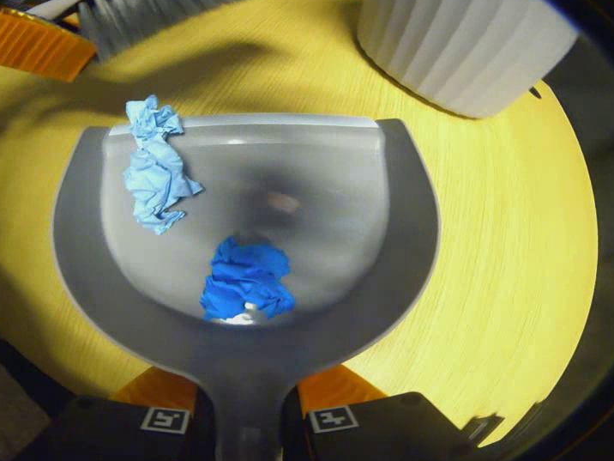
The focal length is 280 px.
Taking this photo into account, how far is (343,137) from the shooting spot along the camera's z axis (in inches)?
6.97

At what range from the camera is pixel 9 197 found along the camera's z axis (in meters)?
0.132

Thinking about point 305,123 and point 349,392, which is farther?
point 305,123

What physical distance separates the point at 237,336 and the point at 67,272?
98mm

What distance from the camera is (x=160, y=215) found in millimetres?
149

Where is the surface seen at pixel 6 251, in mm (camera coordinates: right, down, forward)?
(-247, 25, 124)

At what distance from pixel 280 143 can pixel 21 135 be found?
266 mm

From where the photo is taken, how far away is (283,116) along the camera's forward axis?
165mm

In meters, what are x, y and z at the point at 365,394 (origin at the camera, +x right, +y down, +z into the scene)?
(0.027, 0.071, 0.088)

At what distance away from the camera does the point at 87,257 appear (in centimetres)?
11.5

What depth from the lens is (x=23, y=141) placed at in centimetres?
14.3

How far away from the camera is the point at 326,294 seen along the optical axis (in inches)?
6.26

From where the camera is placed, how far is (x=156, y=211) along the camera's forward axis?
0.148m

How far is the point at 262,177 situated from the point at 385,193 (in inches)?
3.24

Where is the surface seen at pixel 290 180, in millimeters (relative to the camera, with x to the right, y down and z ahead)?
(-10, -35, 170)

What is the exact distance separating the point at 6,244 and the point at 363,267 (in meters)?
0.287

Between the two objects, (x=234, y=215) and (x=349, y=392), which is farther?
(x=234, y=215)

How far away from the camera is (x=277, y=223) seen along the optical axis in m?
0.165

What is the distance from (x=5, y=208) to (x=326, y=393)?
0.953ft

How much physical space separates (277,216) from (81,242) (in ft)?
0.392

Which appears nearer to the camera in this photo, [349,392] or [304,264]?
[349,392]
